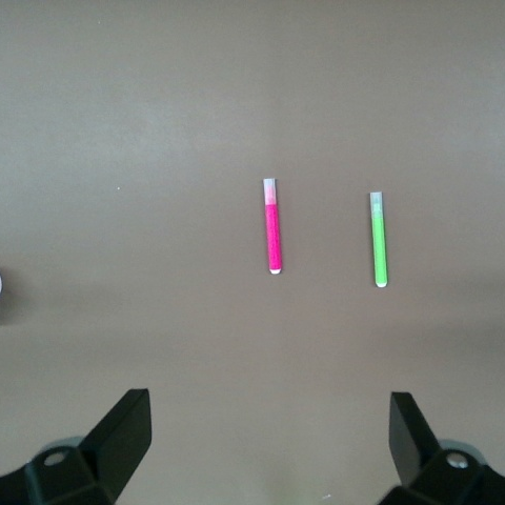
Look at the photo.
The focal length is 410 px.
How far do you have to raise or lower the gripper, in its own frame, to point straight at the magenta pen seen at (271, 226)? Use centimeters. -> It's 5.0 cm up in the gripper's frame.
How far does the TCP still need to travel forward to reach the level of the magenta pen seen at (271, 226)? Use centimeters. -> Approx. 42.0 cm.
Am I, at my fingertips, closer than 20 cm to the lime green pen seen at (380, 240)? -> No.
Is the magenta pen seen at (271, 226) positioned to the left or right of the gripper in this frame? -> That's left.
